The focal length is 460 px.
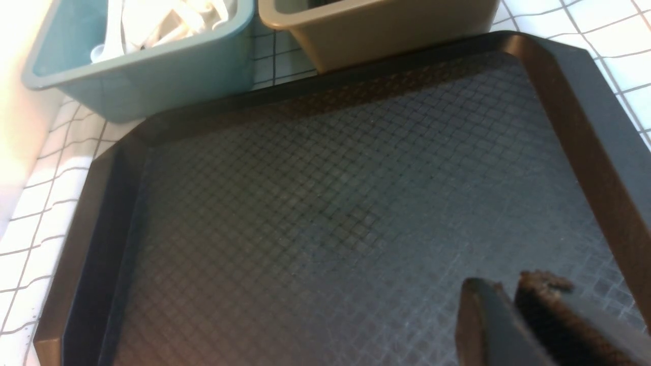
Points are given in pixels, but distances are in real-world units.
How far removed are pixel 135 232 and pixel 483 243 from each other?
0.296 meters

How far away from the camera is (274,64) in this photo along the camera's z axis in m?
0.513

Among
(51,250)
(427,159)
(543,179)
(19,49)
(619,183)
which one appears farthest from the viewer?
(19,49)

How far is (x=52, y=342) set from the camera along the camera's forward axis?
1.089 feet

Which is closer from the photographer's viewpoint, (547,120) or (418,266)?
(418,266)

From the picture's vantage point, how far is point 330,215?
370mm

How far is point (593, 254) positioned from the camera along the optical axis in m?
0.299

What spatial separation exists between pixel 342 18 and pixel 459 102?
4.89 inches

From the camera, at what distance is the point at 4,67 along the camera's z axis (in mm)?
479

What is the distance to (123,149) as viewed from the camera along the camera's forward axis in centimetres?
45.2

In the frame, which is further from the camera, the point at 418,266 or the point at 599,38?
the point at 599,38

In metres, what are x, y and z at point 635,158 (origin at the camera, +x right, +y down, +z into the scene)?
(0.195, -0.021, 0.301)

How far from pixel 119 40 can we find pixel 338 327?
1.345 feet

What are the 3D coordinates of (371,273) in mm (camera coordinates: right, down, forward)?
(26, 59, 332)

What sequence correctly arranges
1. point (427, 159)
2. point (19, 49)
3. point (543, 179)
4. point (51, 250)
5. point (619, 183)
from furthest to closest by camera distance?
point (19, 49) → point (51, 250) → point (427, 159) → point (543, 179) → point (619, 183)

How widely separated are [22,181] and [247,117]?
25.3 cm

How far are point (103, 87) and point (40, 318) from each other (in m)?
0.219

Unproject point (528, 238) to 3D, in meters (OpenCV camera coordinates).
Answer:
(0.133, 0.032, 0.316)

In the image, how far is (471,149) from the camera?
14.70 inches

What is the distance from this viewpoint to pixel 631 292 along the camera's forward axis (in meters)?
0.279

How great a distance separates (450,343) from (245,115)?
296 millimetres

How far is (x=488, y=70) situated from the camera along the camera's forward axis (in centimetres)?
42.1

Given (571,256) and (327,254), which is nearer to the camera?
(571,256)
